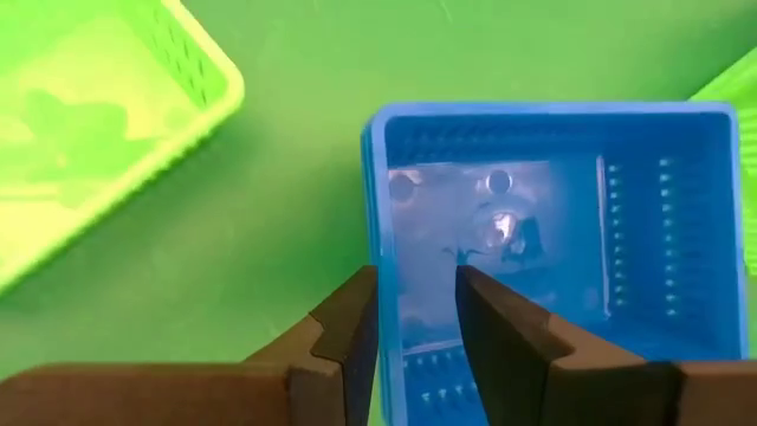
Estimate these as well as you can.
Would the gripper have to move left or right to meet the blue basket at (x=571, y=195)? Answer: right
I need to point straight at the bright green basket at (x=122, y=86). How much left/right, how much up/down? Answer: left by 12 cm; up by 5 cm
Does the TCP fall short of the blue basket at (x=571, y=195) after 20 cm along its heading? True or false? Answer: false
How far in front of the end effector tip, along its axis, is the bright green basket at (x=122, y=86)? Answer: 7 cm
